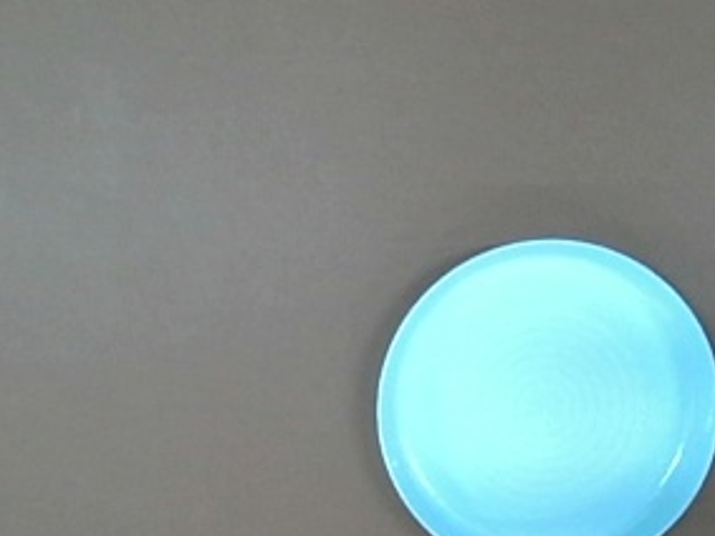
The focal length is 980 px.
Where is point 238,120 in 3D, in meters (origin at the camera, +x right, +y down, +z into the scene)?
(-0.064, -0.079, 0.551)

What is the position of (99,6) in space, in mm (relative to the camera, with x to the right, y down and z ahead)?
(-139, -140, 556)

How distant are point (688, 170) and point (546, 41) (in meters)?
0.102

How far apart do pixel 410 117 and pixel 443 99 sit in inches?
0.78

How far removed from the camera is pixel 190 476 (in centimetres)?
55.4

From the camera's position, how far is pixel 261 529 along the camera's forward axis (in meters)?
0.551

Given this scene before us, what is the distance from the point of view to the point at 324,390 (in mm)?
547

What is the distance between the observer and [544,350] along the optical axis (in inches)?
20.89

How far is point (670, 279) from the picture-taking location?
53.3 centimetres

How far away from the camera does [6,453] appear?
56.2 centimetres

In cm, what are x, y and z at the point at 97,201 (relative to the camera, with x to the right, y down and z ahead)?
(-14.4, -3.6, 55.7)

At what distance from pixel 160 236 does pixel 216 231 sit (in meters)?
0.031

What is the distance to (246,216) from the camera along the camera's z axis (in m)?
0.550

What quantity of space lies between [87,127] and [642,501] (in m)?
0.369

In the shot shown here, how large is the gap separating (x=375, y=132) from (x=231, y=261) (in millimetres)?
106

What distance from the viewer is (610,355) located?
0.527 metres

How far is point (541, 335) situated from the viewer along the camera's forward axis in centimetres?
53.1

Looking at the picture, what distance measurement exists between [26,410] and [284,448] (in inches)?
5.91
